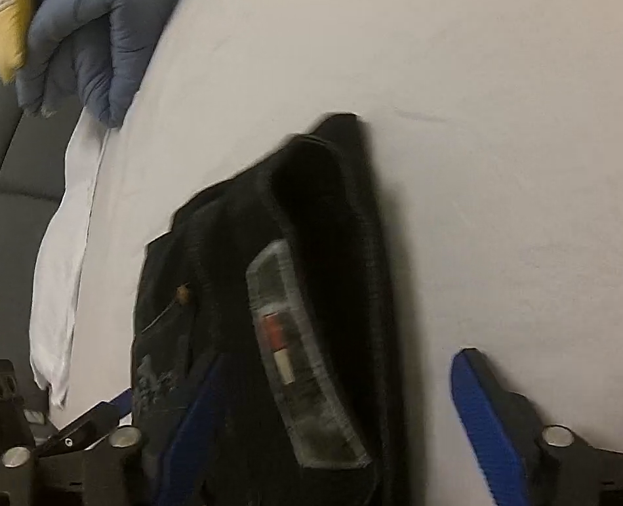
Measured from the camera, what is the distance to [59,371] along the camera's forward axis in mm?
1170

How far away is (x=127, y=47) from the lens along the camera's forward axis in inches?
38.50

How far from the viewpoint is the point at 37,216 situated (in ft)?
5.486

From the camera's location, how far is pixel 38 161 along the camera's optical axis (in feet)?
5.562

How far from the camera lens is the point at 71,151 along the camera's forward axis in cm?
159.7

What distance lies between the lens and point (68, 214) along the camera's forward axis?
5.000ft

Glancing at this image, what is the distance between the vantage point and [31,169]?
167.2 centimetres

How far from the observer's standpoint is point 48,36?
911 mm

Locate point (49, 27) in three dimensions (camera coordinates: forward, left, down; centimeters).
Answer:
(88.2, 79.6, -66.4)

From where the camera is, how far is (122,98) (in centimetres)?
106.6
